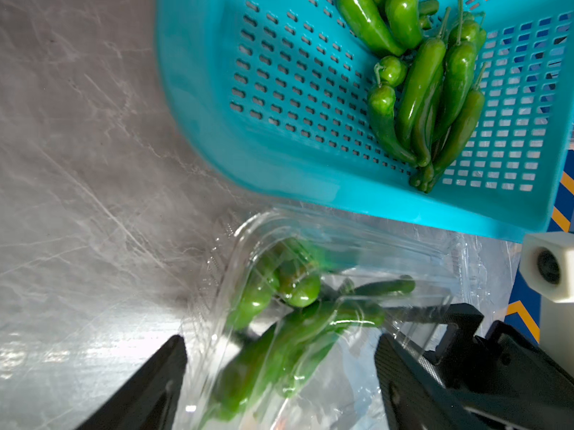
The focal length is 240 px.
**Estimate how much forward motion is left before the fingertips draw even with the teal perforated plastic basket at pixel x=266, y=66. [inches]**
5.2 in

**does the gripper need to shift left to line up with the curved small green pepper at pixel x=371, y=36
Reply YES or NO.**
NO

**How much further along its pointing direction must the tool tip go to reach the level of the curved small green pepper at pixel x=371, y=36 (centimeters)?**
17.0 cm

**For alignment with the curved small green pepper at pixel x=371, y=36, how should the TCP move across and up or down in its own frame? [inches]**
right by 2.8 in / up by 4.7 in

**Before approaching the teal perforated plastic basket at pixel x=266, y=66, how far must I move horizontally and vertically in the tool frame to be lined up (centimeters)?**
left by 1.3 cm / up by 9.7 cm

